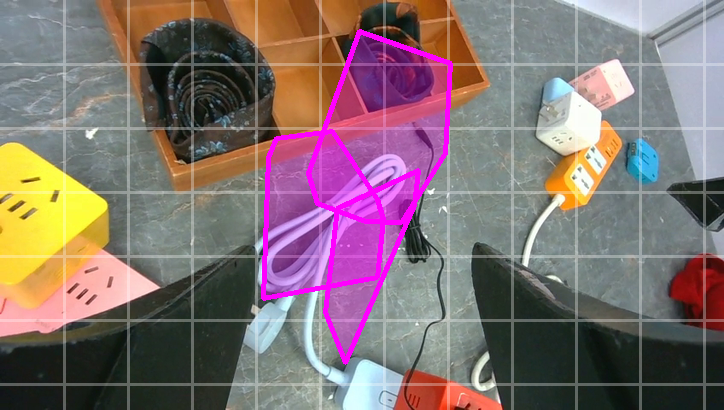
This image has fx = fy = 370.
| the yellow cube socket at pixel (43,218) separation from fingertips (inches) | 7 |
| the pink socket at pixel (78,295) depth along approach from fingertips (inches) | 1 |
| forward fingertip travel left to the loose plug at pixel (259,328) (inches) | 1 |
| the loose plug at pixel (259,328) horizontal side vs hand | left |
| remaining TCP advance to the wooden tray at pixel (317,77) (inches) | 10 |
